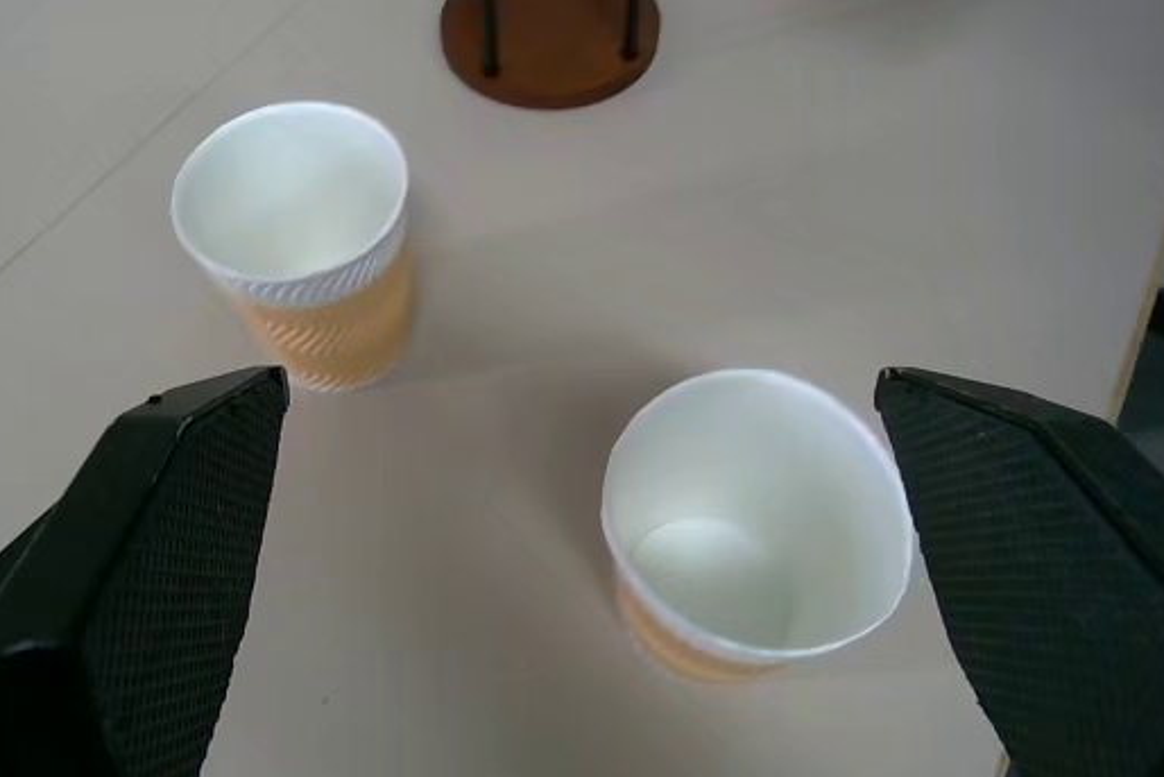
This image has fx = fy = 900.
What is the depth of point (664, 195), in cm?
37.9
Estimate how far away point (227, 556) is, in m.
0.084
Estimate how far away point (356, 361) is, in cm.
31.3
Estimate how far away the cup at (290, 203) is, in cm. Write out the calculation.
Actual size ~ 9.6 cm
Endpoints: (284, 105), (302, 383)
Size in pixels = sqrt((302 - 284)**2 + (383 - 105)**2) = 279 px
Depth = focal length * actual size / size in pixels = 900 * 9.6 / 279 = 31.0 cm
